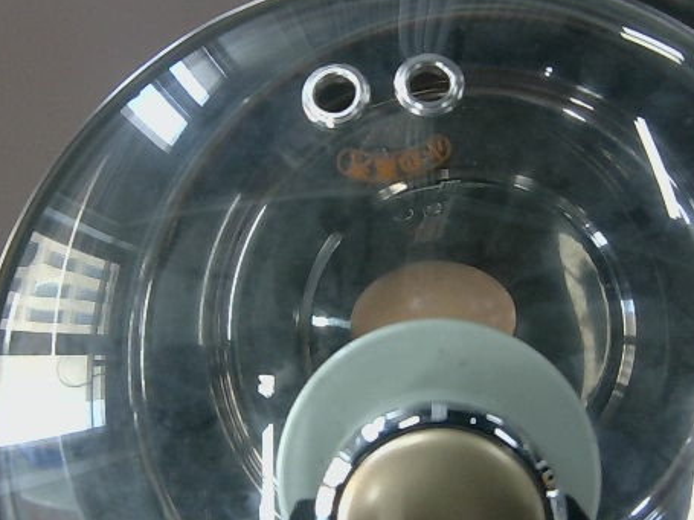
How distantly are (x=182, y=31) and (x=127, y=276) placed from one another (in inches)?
6.38

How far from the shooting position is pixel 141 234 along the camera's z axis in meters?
0.210

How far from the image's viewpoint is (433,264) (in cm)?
24.2

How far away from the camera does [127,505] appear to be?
21.2 cm

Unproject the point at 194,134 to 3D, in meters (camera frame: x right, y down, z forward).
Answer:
(-0.043, -0.035, 0.203)

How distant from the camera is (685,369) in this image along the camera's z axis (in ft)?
0.715

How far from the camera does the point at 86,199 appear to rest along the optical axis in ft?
0.635

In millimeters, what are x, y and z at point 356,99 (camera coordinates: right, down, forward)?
(3, -47, 210)

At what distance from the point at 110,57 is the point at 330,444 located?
25.3cm

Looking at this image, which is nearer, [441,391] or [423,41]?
[441,391]

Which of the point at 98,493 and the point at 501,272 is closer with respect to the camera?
the point at 98,493

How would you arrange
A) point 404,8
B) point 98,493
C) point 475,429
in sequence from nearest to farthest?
point 475,429, point 404,8, point 98,493

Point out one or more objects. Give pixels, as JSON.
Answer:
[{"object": "glass", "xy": [432, 299]}]

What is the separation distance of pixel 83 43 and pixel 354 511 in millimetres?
285

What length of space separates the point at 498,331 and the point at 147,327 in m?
0.120

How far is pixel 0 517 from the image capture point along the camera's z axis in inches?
7.45

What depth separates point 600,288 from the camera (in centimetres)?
22.9

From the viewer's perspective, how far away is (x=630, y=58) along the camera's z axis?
0.603 ft
